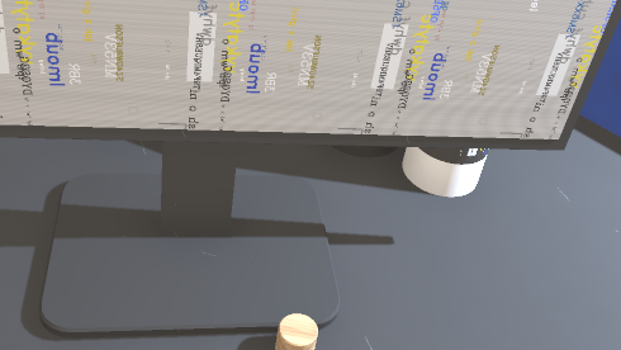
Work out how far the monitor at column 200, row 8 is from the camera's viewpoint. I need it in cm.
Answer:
46.1 centimeters.
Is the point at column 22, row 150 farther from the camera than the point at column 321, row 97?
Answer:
Yes.
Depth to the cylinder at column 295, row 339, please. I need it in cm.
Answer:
52.1 centimeters.
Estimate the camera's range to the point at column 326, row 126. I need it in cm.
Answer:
53.5 centimeters.
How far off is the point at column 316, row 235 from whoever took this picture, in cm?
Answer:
62.2 centimeters.
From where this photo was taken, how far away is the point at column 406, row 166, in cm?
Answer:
71.5 centimeters.
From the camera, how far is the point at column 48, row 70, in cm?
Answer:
47.5 centimeters.
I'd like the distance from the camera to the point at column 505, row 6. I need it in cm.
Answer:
49.0 centimeters.
